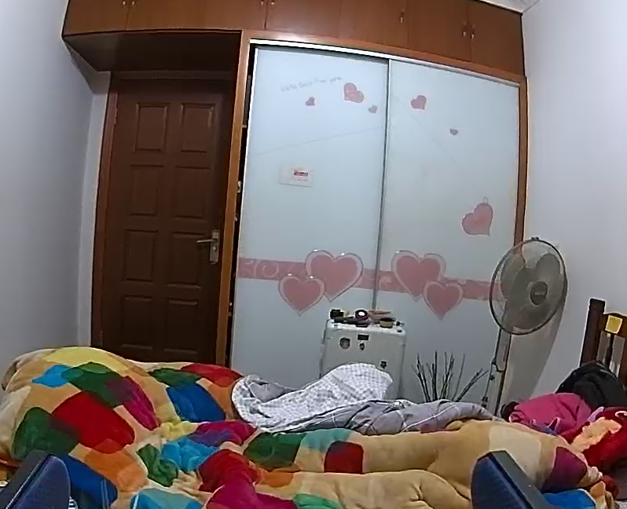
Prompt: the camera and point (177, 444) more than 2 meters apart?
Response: No.

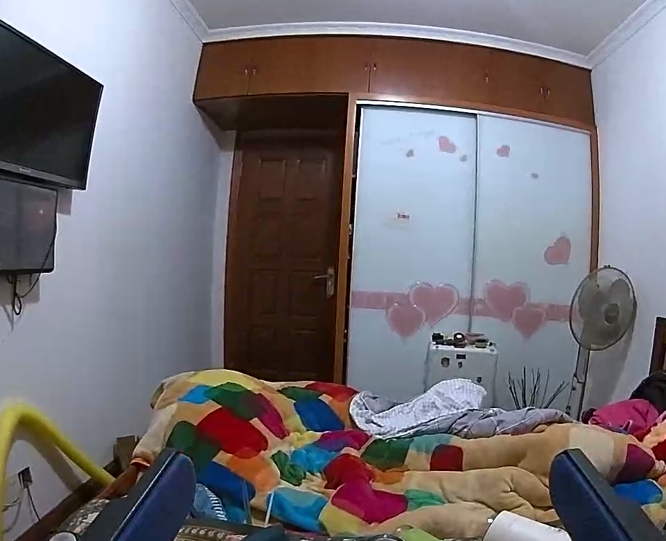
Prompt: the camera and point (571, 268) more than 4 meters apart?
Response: No.

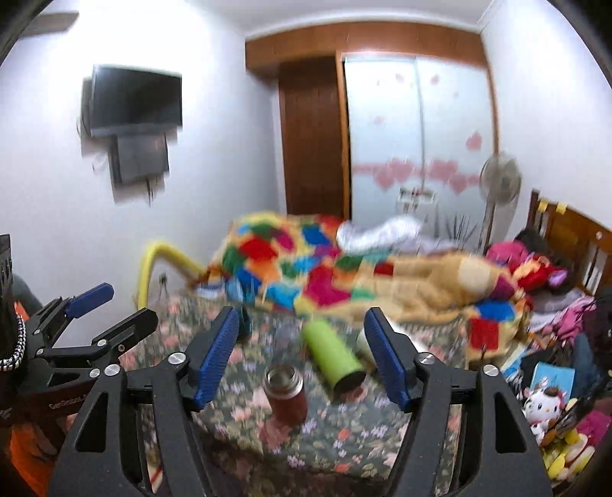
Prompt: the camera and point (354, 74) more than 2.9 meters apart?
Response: No.

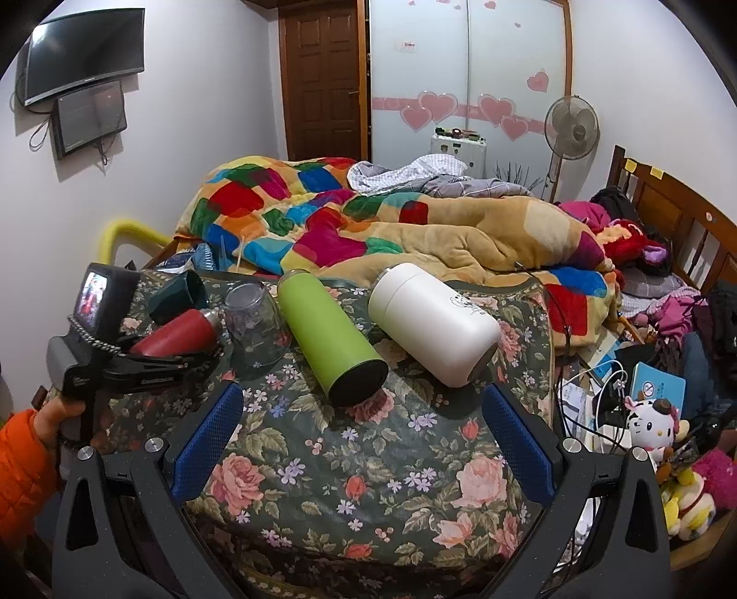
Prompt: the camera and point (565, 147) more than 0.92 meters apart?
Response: Yes.

